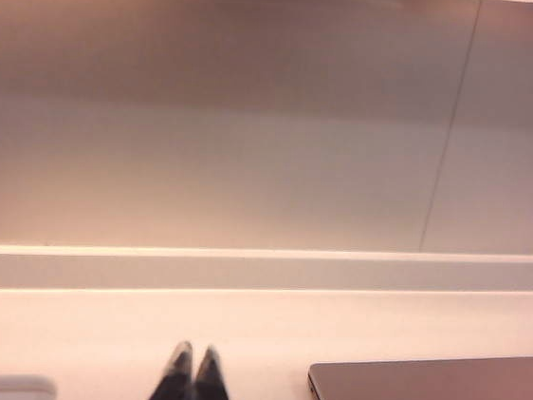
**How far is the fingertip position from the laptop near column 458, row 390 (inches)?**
about 15.4 inches

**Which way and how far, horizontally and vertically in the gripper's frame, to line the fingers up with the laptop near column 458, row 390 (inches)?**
right by 8.2 inches, then down by 10.6 inches

